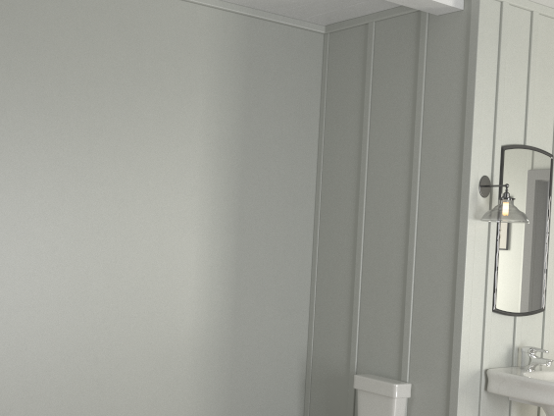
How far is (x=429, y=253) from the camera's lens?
4461 mm

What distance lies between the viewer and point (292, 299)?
5111mm

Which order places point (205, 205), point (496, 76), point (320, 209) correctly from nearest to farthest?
point (496, 76)
point (205, 205)
point (320, 209)

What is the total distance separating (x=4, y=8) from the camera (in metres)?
4.07

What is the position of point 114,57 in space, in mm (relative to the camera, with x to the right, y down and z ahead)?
(-825, -762, 4414)

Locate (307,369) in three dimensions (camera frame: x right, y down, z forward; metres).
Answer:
(0.18, 0.97, 5.16)

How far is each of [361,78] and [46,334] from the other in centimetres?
224

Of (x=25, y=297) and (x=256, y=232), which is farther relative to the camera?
(x=256, y=232)

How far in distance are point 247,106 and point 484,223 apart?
1.47m

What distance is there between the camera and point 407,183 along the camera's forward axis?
4.62 metres

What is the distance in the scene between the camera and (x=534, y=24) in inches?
180

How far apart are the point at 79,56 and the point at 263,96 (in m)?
1.13

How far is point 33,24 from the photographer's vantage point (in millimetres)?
4158

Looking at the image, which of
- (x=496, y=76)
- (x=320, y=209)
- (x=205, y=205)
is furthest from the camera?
(x=320, y=209)

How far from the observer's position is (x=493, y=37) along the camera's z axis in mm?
4386

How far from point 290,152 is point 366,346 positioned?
1.21m

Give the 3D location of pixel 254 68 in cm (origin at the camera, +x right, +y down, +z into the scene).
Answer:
(-13, -79, 494)

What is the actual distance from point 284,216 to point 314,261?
342 mm

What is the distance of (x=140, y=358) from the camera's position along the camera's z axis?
4.50 meters

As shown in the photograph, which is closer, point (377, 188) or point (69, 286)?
point (69, 286)

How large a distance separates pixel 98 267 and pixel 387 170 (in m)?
1.64

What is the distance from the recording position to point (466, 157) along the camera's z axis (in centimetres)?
430

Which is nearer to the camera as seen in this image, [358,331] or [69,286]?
[69,286]
